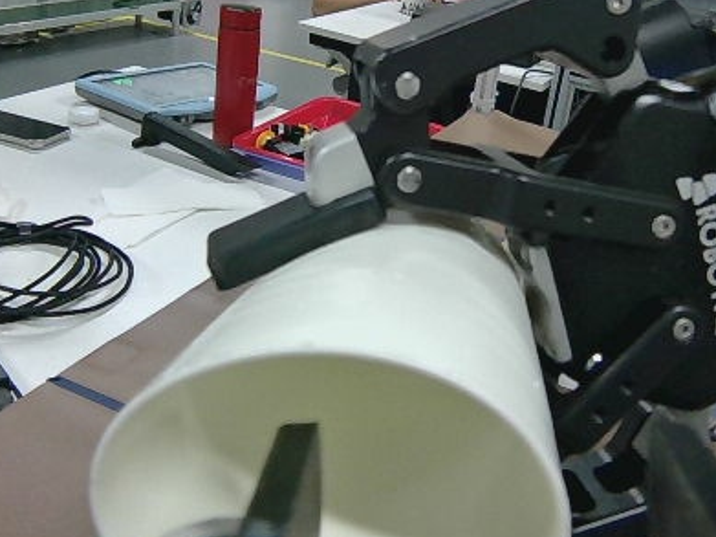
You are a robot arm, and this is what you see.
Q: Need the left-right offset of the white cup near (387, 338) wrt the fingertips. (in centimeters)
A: 1.9 centimeters to the left to line up with the white cup near (387, 338).
